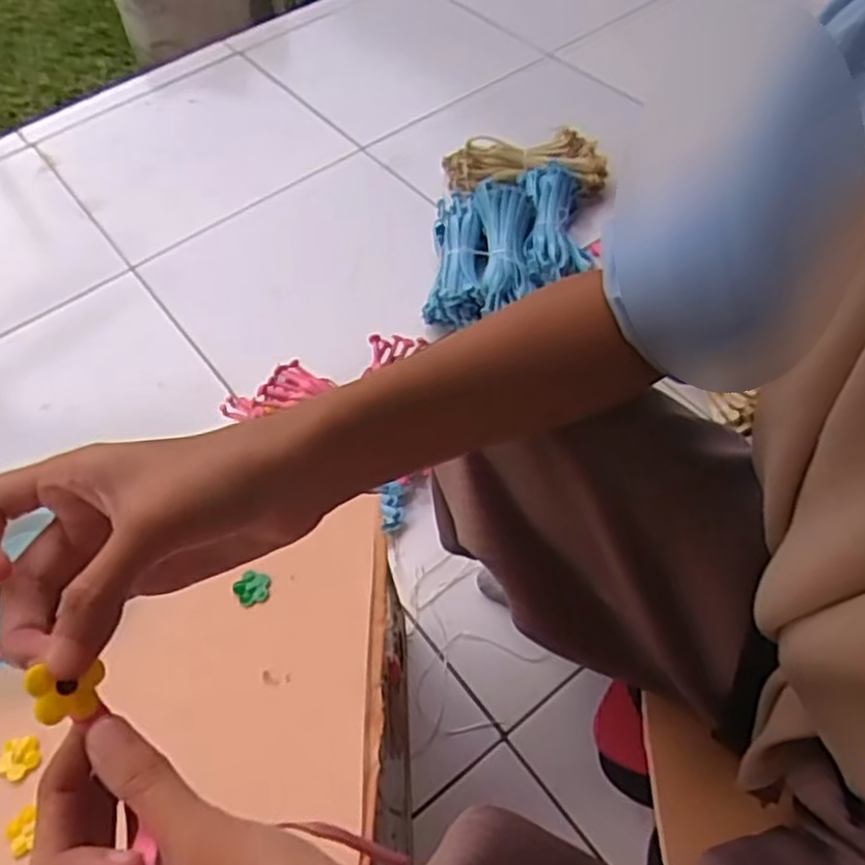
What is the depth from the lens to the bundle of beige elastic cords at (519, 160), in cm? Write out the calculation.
Opposite edges: (443, 158), (608, 166)
Actual size across the line of sight ≈ 22.8 cm
Size in the image = sqrt((608 - 443)^2 + (166 - 158)^2) = 165 px
Focal length ≈ 740 px
Distance from the camera = focal length * actual size / size in the image = 740 * 22.8 / 165 = 102.3 cm
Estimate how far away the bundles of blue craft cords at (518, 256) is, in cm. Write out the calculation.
Opposite edges: (424, 321), (592, 258)
Actual size across the line of sight ≈ 22.7 cm
Size in the image = sqrt((592 - 424)^2 + (321 - 258)^2) = 179 px
Distance from the camera = focal length * actual size / size in the image = 740 * 22.7 / 179 = 93.8 cm
